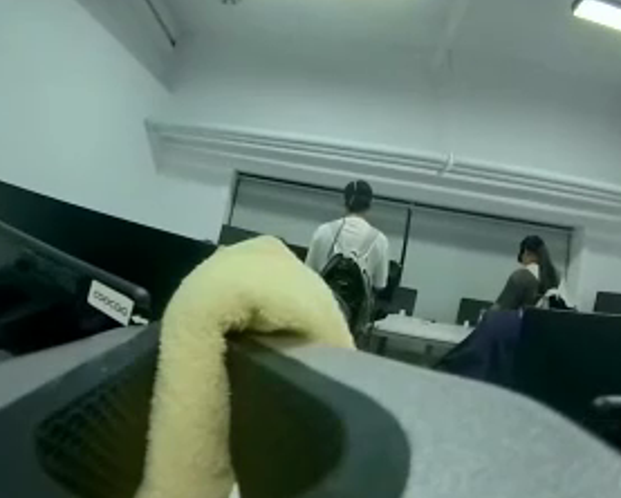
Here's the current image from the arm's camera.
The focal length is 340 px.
Estimate how far from the lens point column 45, row 169 is. Use m. Return JSON. -> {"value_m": 1.74}
Is point column 409, row 270 more distant from the camera than 1.8 m? Return JSON. -> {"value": true}
Please report the distance between the lens and point column 471, row 178. Use m. Return JSON. -> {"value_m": 3.01}
Next, the distance between point column 471, row 178 and point column 409, row 270. Use m. Return JSON. -> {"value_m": 1.04}
If I'm looking through this camera, how far away is point column 202, row 59? Use m. Return JSON. -> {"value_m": 3.22}
How far away from the viewer does point column 485, row 120 sit? Use m. Return JSON. -> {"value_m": 3.15}
Camera distance of point column 238, row 229? Use m. Return JSON. -> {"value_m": 3.37}
